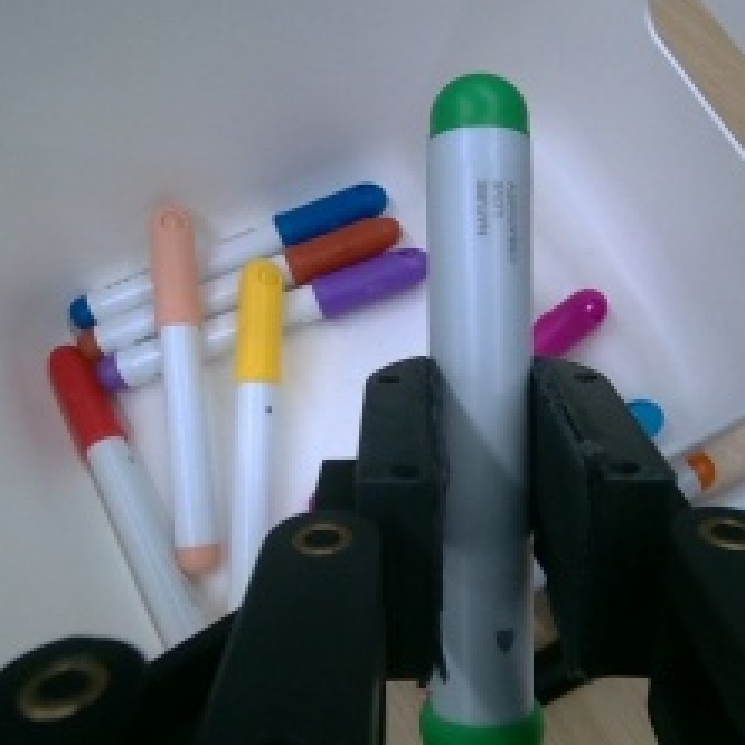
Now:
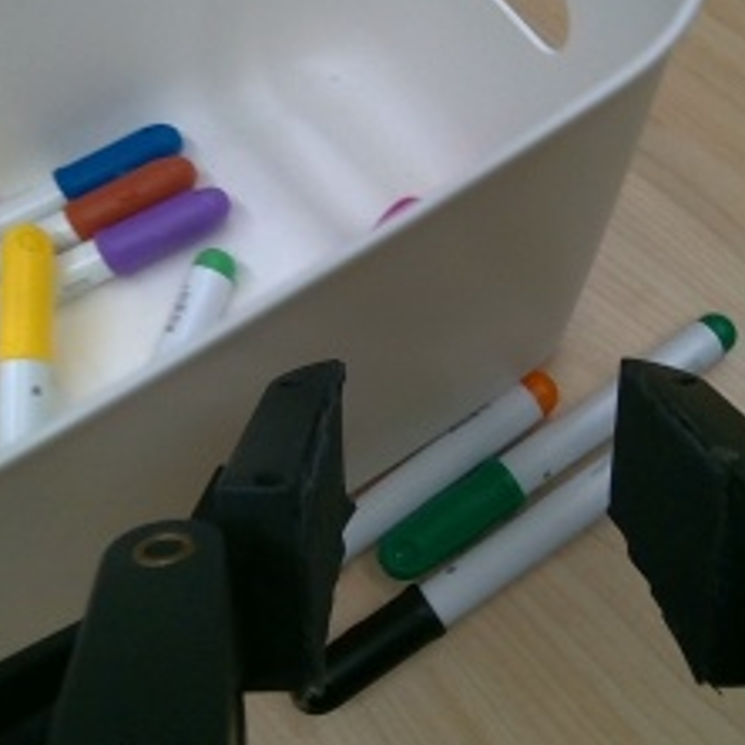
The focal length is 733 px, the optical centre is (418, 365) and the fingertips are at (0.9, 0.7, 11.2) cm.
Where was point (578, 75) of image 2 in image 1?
out of view
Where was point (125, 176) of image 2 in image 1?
[339, 229]
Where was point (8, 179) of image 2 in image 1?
[231, 218]
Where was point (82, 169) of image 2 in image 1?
[299, 217]
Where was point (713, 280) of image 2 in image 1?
out of view
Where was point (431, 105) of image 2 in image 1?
[632, 207]
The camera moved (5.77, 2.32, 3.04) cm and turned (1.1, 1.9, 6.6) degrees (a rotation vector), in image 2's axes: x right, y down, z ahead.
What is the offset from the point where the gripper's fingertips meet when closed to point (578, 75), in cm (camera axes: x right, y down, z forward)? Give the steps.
Same point in image 1: out of view, so can't triangulate
Depth by eye ≈ 17.1 cm
Right of the camera = (x − centre x) × depth ÷ focal length = (578 − 418) × 17.1 ÷ 733 = 3.7 cm
Down from the camera = (y − centre y) × depth ÷ focal length = (75 − 365) × 17.1 ÷ 733 = -6.8 cm
From the fingertips = (right, down, depth) − fingertips = (3.7, -6.8, 17.1) − (0.9, 0.7, 11.2) = (2.8, -7.5, 5.9) cm
Would closing now pinch that exact spot? no
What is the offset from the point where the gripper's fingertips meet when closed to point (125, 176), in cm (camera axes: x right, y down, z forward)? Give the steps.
Same point in image 1: (339, 229)
Lens distortion: small
Corrected for the turn = (339, 229) rotated by (-1.1, -1.9, -6.6) degrees = (300, 254)
Parallax in x = 300 − 125 = 175 px
Pixels from centre = 300 − 418 = -118 px
Depth = (focal length × move right − pixels from centre × move ahead) ÷ parallax = (733 × 5.77 − (-118) × 3.04) ÷ 175 = (4229.41 − (-358.72)) ÷ 175 = 4588.13 ÷ 175 = 26.2 cm
Right of the camera = (x − centre x) × depth ÷ focal length = (125 − 418) × 26.2 ÷ 733 = -10.5 cm
Down from the camera = (y − centre y) × depth ÷ focal length = (176 − 365) × 26.2 ÷ 733 = -6.8 cm
From the fingertips = (right, down, depth) − fingertips = (-10.5, -6.8, 26.2) − (0.9, 0.7, 11.2) = (-11.4, -7.5, 15.0) cm
Would closing now pinch that exact spot? no
